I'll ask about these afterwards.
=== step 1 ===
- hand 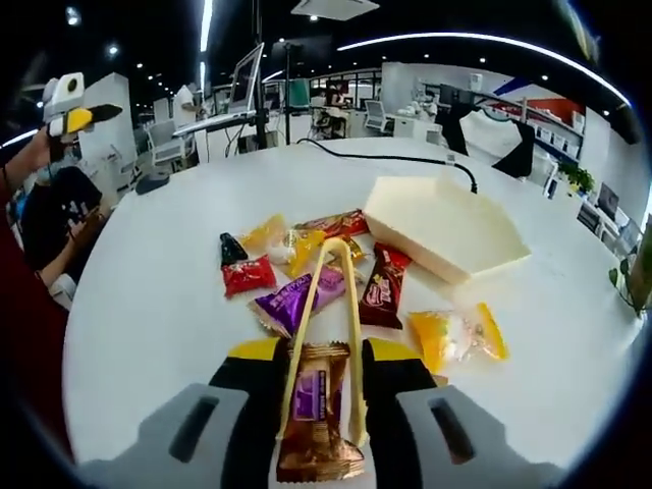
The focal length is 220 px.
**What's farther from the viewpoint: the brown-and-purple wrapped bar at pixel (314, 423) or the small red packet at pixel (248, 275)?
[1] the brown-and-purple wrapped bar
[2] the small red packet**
2

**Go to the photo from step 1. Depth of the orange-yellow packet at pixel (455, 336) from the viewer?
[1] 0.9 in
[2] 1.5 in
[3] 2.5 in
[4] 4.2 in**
4

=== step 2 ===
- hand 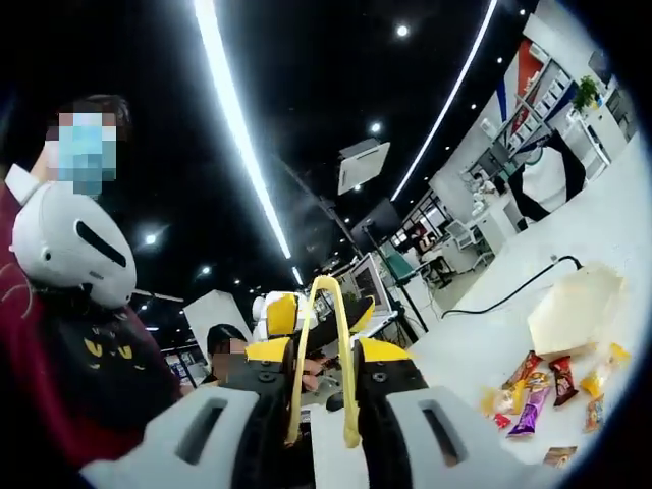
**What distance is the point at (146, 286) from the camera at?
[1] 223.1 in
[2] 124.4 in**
2

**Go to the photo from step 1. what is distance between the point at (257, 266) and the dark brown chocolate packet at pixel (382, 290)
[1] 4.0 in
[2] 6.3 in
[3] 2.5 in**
1

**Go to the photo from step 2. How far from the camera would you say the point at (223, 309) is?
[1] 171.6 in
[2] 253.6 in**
1

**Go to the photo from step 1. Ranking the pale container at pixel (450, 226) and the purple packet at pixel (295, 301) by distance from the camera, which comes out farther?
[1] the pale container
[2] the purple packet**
1

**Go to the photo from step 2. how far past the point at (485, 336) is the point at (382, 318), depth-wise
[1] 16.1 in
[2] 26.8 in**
1

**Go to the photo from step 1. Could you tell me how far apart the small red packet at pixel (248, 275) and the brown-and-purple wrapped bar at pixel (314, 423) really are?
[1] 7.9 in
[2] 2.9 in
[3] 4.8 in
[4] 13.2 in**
3

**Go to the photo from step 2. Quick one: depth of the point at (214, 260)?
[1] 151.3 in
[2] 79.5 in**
1

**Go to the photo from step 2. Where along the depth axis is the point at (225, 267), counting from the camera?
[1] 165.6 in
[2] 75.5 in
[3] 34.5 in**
1

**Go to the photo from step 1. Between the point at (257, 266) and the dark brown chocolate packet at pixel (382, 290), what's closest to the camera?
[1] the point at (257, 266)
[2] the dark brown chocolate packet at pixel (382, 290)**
2

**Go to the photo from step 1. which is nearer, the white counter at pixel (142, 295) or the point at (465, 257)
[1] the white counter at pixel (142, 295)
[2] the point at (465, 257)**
1

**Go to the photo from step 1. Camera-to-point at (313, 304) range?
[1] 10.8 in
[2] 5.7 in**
2

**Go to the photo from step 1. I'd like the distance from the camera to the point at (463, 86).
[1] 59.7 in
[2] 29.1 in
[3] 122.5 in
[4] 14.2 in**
3

